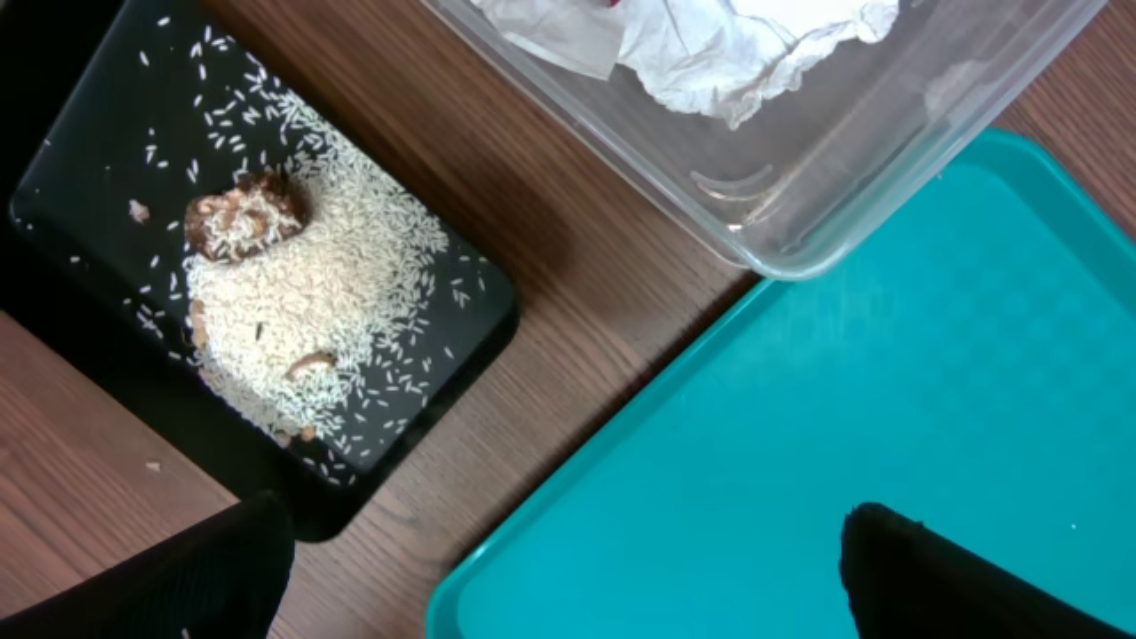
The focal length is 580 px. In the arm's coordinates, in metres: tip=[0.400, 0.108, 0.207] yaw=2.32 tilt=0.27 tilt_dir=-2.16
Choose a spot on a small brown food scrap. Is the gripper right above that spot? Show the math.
Small brown food scrap: at (242, 220)
Where the gripper would land: (593, 307)
Gap right in the image ≈ -0.174 m
Gap up in the image ≈ 0.043 m
Image right, in the arm's axes = (cos(yaw), sin(yaw)) = (cos(2.32), sin(2.32)) = (-0.681, 0.732)
Image up, in the arm's axes = (-sin(yaw), cos(yaw)) = (-0.732, -0.681)
Move = gap right · image right + gap up · image up = -0.174 · (-0.681, 0.732) + 0.043 · (-0.732, -0.681) = (0.087, -0.157) m
New position = tip + move = (0.400, 0.108) + (0.087, -0.157) = (0.487, -0.049) m
Distance to move = √(0.087² + (-0.157)²) = 0.179 m
Lined up (within 0.02 m)? 0.179 ≥ 0.02, so no
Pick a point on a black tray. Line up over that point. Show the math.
Black tray: at (68, 222)
Where the gripper would land: (593, 307)
Gap right in the image ≈ -0.294 m
Gap up in the image ≈ 0.041 m
Image right, in the arm's axes = (cos(yaw), sin(yaw)) = (cos(2.32), sin(2.32)) = (-0.681, 0.732)
Image up, in the arm's axes = (-sin(yaw), cos(yaw)) = (-0.732, -0.681)
Move = gap right · image right + gap up · image up = -0.294 · (-0.681, 0.732) + 0.041 · (-0.732, -0.681) = (0.170, -0.243) m
New position = tip + move = (0.400, 0.108) + (0.170, -0.243) = (0.570, -0.135) m
Distance to move = √(0.170² + (-0.243)²) = 0.297 m
Lined up already (within 0.02 m)? 0.297 ≥ 0.02, so no
